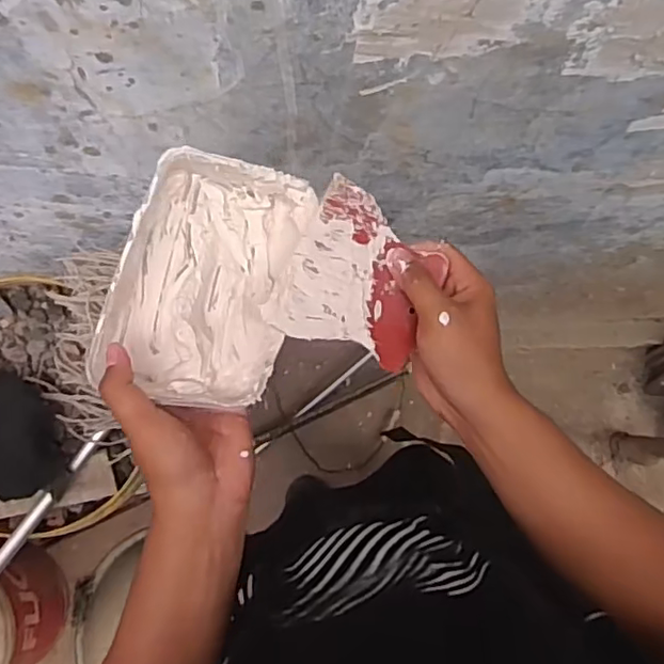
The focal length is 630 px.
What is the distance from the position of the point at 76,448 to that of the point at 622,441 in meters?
1.220

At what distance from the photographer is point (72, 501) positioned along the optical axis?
746mm

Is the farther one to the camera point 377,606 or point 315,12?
point 315,12

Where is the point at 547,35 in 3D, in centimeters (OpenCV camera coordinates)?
(15.4, -21.2, 45.4)

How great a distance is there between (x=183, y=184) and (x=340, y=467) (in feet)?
3.733

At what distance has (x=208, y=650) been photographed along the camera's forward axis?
0.407 m

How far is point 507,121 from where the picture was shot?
1.869 feet

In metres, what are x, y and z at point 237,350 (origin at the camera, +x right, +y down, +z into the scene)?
(-0.065, 0.013, 0.438)

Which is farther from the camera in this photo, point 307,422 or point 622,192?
point 307,422

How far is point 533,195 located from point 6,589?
109.3 cm

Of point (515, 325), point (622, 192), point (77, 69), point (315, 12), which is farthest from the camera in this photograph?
point (515, 325)

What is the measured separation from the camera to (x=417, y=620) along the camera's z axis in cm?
34.8

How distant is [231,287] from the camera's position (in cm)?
45.2

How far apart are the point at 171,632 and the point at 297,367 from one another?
113.4 cm

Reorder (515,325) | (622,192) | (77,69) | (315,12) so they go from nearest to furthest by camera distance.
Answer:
1. (315,12)
2. (77,69)
3. (622,192)
4. (515,325)

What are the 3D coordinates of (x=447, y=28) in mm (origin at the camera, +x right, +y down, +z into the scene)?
(81, -213, 444)

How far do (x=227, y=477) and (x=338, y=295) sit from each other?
0.145m

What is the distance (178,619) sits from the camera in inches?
15.77

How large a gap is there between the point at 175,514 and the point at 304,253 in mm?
192

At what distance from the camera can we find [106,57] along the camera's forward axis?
46.5 centimetres

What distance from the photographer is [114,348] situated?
0.409m

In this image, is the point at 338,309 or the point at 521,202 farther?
the point at 521,202

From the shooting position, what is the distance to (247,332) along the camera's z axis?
43.9 centimetres
